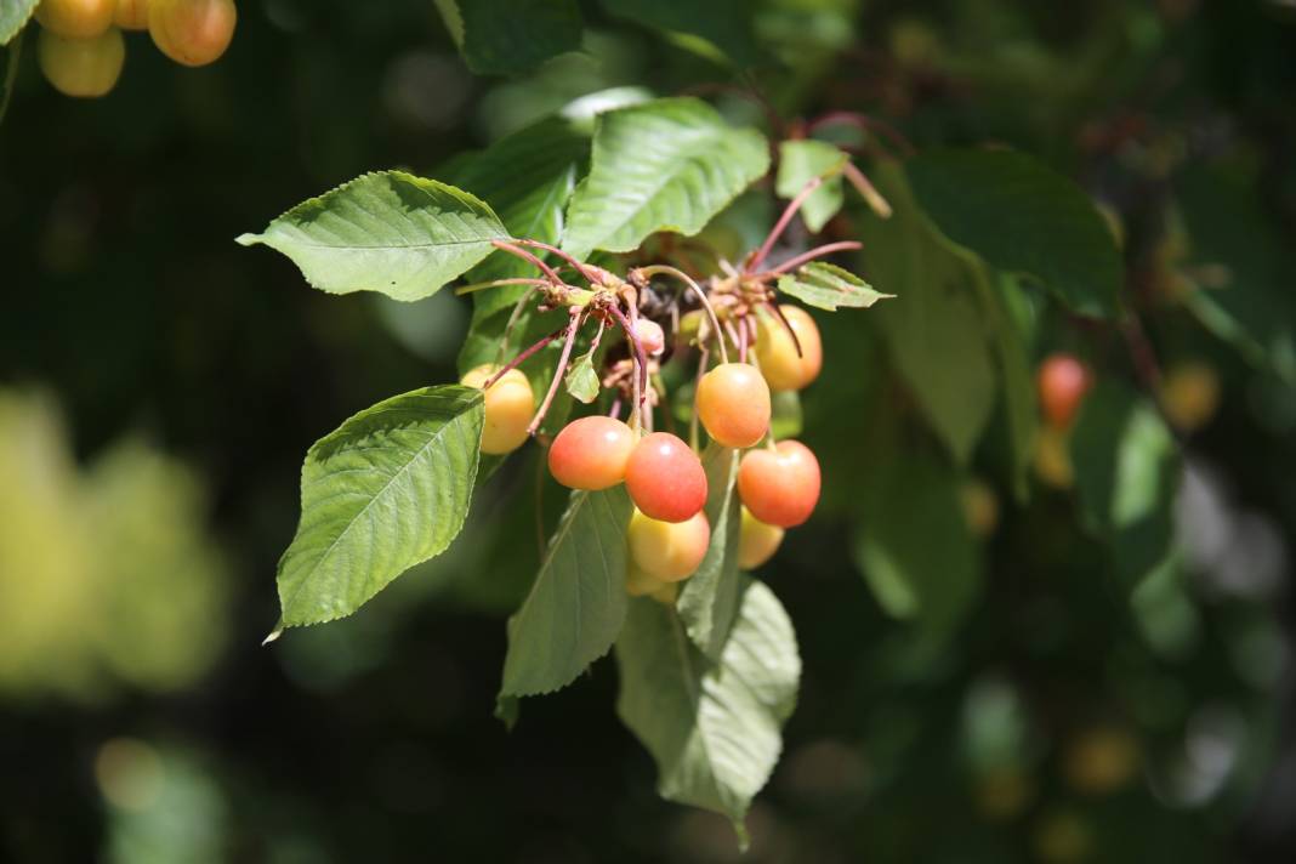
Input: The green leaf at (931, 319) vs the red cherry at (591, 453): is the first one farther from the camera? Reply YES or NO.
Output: YES
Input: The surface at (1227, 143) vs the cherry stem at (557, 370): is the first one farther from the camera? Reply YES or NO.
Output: YES
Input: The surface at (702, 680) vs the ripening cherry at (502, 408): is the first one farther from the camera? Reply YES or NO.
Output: YES
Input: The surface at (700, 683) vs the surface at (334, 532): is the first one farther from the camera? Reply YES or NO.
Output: YES
